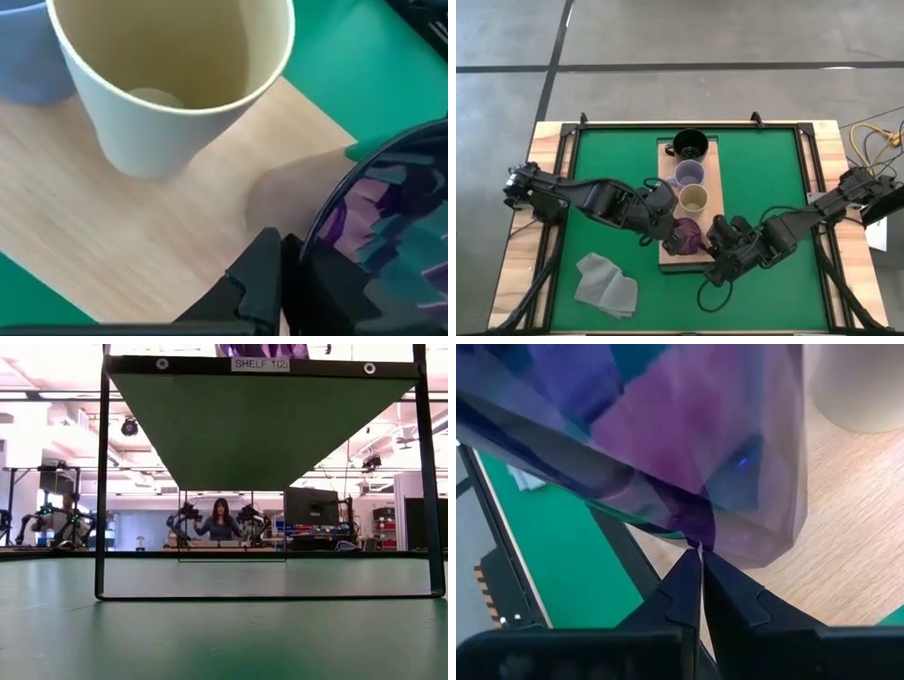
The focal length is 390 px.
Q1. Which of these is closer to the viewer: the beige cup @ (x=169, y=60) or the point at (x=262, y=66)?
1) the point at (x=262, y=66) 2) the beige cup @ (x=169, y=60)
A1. 1) the point at (x=262, y=66)

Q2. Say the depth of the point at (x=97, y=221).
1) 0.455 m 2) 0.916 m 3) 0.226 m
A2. 3) 0.226 m

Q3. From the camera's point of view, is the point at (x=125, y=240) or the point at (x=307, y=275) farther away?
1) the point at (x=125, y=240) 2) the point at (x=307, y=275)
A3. 1) the point at (x=125, y=240)

